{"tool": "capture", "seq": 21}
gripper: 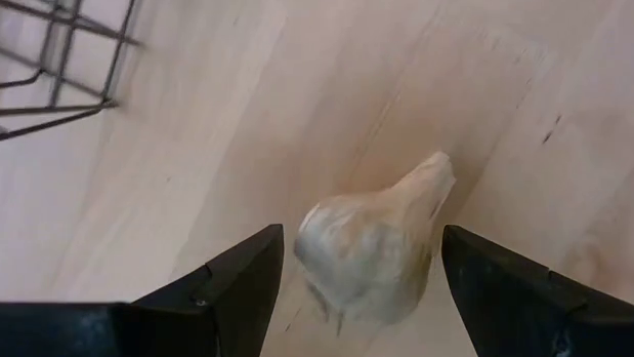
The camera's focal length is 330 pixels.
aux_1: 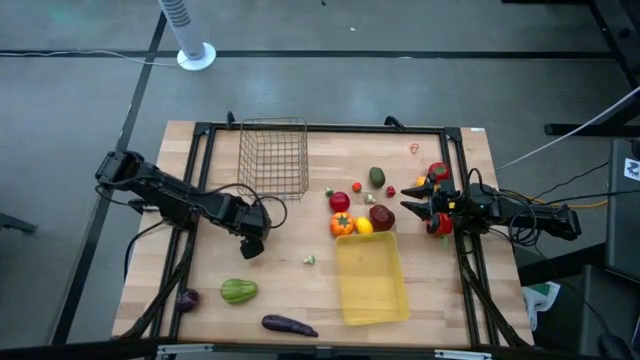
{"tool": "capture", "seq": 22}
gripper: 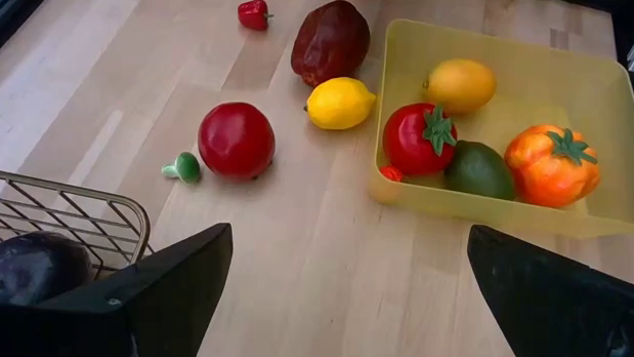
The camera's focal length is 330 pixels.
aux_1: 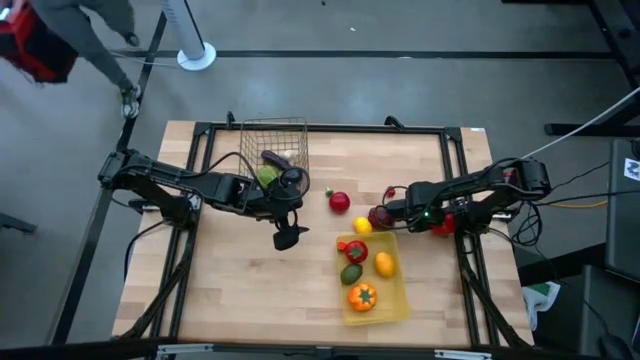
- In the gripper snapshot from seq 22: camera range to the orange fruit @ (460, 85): 33 centimetres.
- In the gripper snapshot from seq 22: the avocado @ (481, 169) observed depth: 30 centimetres.
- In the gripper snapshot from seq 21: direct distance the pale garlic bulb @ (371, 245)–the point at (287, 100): 7 centimetres.
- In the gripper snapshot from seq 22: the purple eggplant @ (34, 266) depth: 22 centimetres.
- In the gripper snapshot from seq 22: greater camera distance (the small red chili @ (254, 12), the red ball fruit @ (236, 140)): The small red chili.
